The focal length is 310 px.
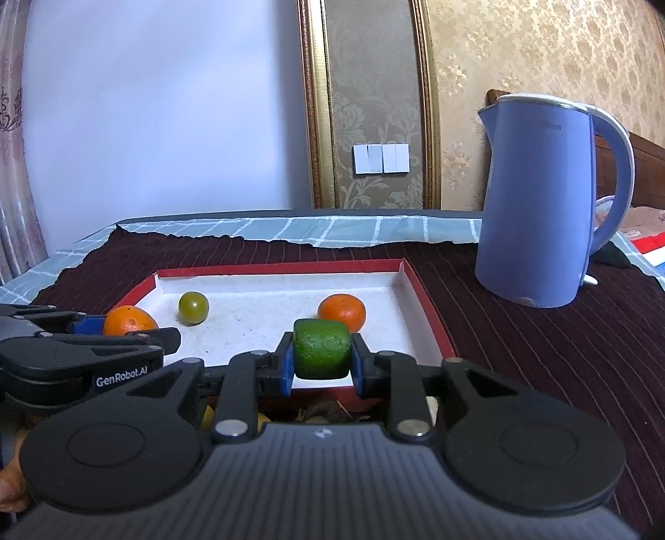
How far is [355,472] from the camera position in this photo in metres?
0.045

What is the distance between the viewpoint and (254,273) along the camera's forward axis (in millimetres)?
356

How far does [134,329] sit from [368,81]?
0.891m

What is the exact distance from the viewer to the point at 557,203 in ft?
0.801

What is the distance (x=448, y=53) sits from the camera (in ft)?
2.627

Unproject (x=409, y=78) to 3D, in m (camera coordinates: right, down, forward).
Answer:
(0.262, -0.559, 0.796)

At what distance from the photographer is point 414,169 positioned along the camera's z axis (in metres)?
0.900

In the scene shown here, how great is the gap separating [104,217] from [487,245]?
1.255 metres

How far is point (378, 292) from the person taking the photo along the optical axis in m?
0.341

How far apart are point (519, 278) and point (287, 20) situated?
38.92 inches

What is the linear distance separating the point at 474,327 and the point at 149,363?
0.268 m

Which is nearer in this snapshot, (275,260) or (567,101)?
(567,101)

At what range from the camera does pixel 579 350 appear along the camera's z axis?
8.05 inches

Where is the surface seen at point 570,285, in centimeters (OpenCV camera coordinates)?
(28.0, 2.5, 26.8)

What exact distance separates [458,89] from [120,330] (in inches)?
43.08

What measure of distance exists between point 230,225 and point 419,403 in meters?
0.629

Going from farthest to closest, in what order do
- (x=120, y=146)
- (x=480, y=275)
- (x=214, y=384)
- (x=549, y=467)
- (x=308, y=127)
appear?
(x=120, y=146)
(x=308, y=127)
(x=480, y=275)
(x=214, y=384)
(x=549, y=467)

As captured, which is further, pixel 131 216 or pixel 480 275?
pixel 131 216

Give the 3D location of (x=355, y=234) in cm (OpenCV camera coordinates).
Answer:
(5.6, -4.9, 53.4)

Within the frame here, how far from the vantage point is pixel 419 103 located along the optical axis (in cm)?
82.5

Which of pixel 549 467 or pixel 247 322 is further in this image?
pixel 247 322

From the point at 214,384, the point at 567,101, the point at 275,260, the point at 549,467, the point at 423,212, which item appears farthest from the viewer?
the point at 423,212

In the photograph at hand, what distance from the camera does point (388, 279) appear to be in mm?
347
